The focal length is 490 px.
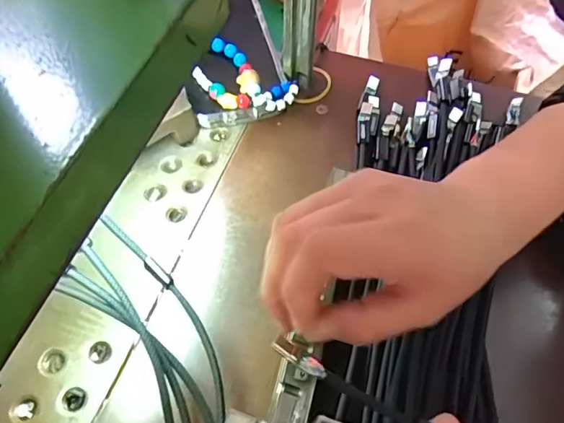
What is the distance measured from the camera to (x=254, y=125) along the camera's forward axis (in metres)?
0.361

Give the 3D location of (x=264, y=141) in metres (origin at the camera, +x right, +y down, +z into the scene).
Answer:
(-0.013, -0.050, 0.351)

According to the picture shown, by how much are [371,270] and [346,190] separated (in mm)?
44

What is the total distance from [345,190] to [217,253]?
11.1 cm

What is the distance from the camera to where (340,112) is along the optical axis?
1.219ft

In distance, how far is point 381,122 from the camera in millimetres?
349

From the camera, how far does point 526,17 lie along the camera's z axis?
0.822 meters

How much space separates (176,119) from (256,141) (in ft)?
0.189

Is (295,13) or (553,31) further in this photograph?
(553,31)

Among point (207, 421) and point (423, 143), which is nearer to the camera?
point (207, 421)

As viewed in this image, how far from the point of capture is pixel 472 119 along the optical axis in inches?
13.80

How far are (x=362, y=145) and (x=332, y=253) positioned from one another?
0.166 metres

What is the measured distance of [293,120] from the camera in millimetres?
364

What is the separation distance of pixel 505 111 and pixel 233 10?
0.231 m

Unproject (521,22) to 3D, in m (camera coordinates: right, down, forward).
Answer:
(0.402, -0.317, 0.827)

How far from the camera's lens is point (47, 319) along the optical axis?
0.275 m

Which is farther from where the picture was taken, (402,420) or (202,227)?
(202,227)

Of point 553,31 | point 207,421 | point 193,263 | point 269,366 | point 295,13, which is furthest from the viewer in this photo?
point 553,31

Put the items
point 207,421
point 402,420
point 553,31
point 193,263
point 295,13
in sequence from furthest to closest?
point 553,31 > point 295,13 > point 193,263 > point 207,421 > point 402,420

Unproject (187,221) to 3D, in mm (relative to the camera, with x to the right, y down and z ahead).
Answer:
(-61, 6, 316)

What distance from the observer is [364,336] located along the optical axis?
8.12 inches

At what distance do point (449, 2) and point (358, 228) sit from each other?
0.805 meters

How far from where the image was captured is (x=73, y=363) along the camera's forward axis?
0.865 ft
